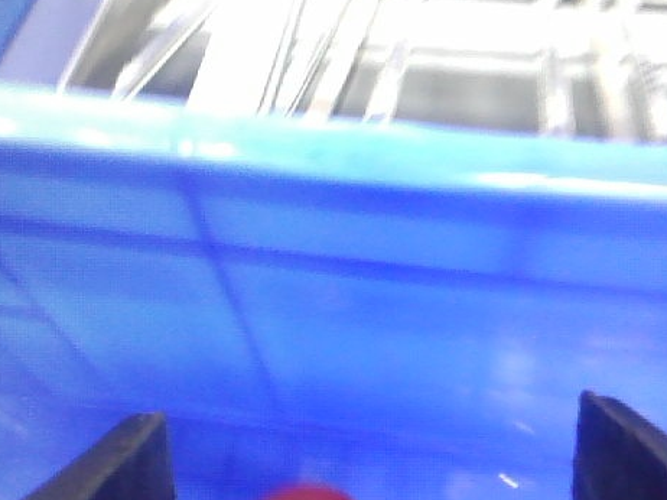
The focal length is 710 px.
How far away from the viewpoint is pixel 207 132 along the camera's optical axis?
0.156m

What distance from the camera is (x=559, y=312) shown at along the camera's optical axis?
0.178m

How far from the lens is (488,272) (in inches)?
6.63

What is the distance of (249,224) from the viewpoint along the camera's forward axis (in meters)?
0.167

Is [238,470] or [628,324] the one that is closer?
[628,324]

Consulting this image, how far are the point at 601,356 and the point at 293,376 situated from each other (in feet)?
0.320

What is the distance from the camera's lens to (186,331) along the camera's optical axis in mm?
220

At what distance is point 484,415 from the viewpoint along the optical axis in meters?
0.239

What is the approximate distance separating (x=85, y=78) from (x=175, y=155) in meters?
0.272

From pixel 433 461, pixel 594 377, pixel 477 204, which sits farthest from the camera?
pixel 433 461

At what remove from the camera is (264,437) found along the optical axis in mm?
281

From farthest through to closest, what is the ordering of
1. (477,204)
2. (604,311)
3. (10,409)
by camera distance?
1. (10,409)
2. (604,311)
3. (477,204)

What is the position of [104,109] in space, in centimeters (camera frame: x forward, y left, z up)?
(16.2, 5.1, 3.1)

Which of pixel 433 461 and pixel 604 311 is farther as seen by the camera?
pixel 433 461

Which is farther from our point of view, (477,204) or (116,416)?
(116,416)

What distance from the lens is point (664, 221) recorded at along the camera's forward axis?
144 mm

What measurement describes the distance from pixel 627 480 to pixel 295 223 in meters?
0.092

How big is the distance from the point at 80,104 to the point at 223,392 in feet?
0.417

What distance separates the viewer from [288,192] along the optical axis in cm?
15.5

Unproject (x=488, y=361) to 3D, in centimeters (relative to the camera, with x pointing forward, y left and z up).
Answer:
(20.6, -4.5, -3.3)

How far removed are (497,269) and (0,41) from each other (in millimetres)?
341

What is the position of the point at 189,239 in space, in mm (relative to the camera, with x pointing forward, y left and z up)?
(176, 35, 3)

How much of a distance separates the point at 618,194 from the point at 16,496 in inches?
9.67
